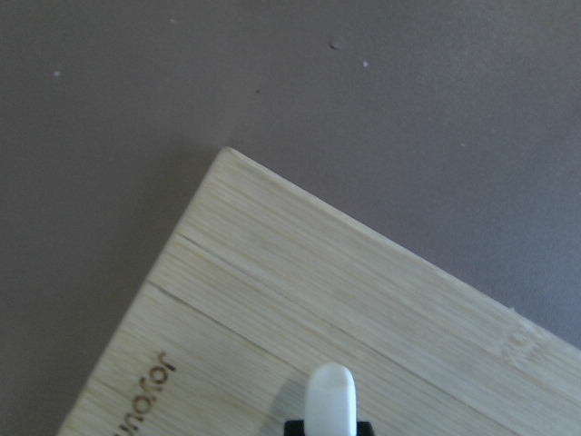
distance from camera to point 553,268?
about 185 mm
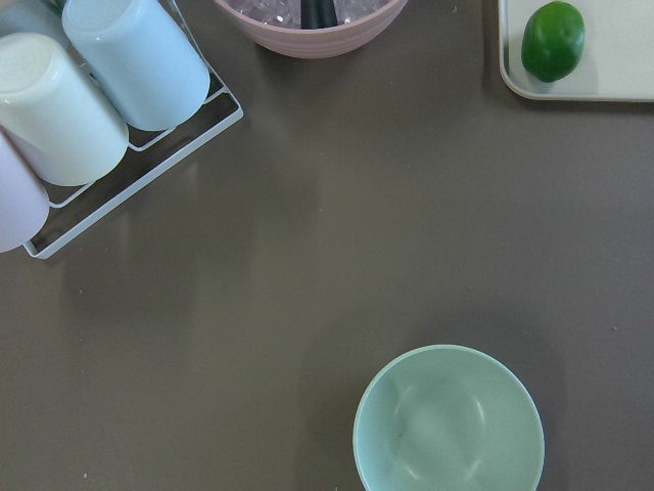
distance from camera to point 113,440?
about 396 mm
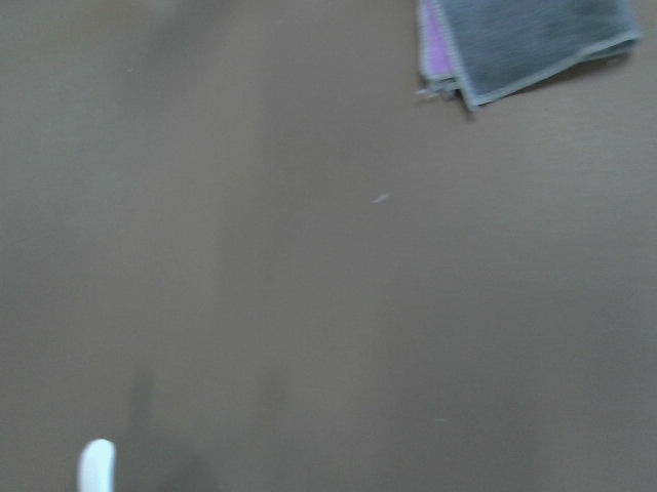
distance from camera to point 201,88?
about 393 mm
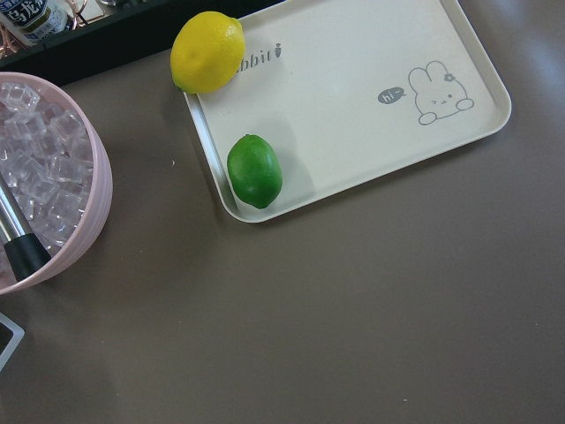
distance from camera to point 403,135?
about 422 mm
